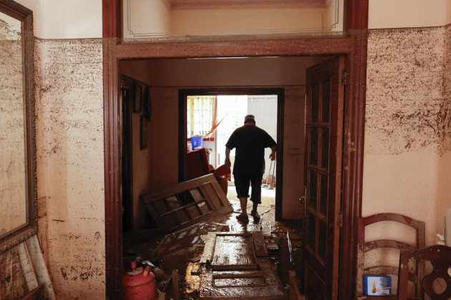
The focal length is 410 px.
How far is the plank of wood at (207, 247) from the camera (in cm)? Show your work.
Endpoints: (213, 232), (204, 263)
Physical size ≈ 38.4 cm
Apparent size = √((213 − 204)² + (263 − 232)²) = 32 px
Distance from the camera = focal length × physical size / apparent size = 410 × 38.4 / 32 = 492.0 cm
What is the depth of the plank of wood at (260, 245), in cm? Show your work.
Endpoints: (257, 231), (262, 257)
Physical size ≈ 31.7 cm
Apparent size = √((262 − 257)² + (257 − 231)²) = 26 px
Distance from the camera = focal length × physical size / apparent size = 410 × 31.7 / 26 = 499.9 cm
